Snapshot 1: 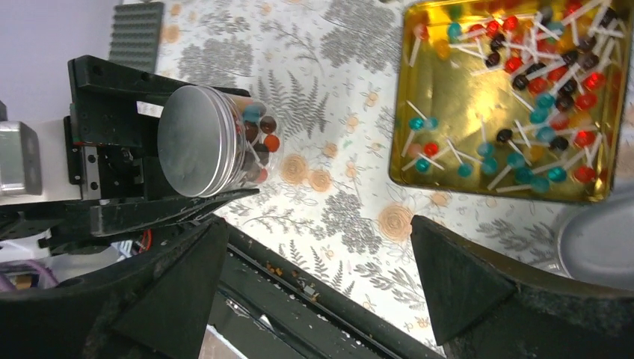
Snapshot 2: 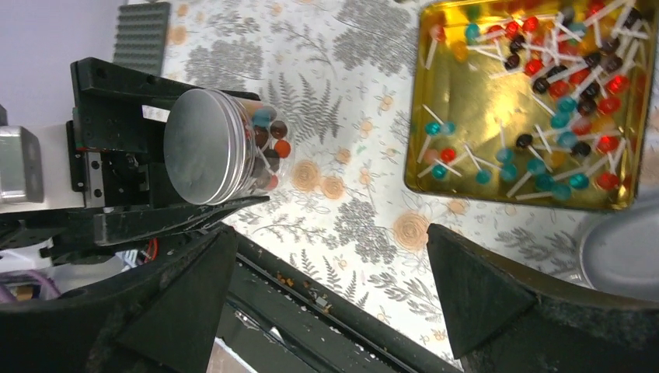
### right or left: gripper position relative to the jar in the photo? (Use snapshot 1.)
right

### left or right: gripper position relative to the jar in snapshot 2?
right

